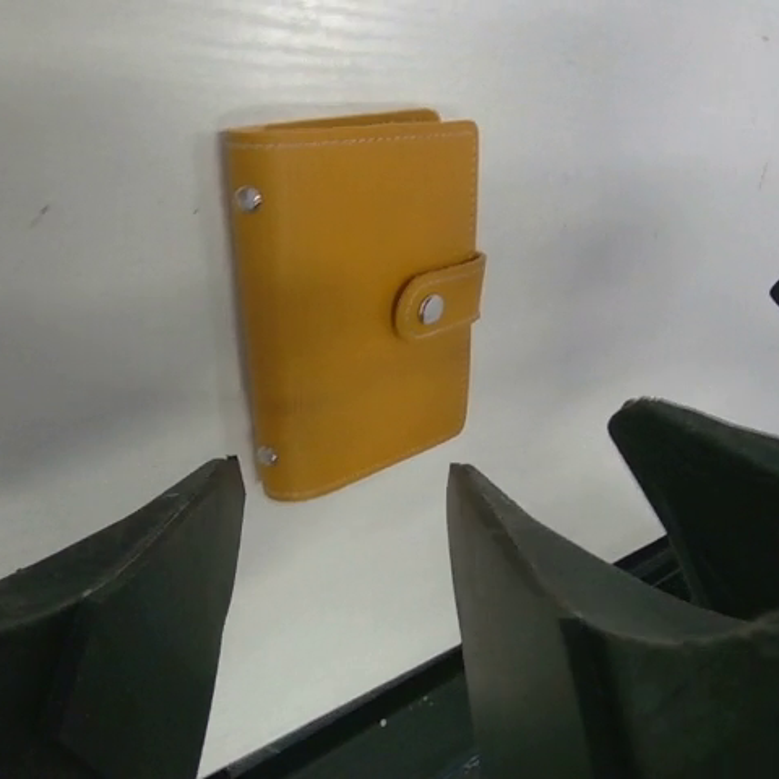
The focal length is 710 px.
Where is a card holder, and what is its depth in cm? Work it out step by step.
Pixel: (361, 263)
Edges: (348, 117), (380, 468)
Apparent span = √((380 − 348)² + (468 − 117)²) = 352 px
Physical span ≈ 10.5 cm
Depth = focal length × physical span / apparent span = 710 × 10.5 / 352 = 21.2 cm
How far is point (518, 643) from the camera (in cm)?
7.7
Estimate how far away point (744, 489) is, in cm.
13.2
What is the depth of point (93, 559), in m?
0.09
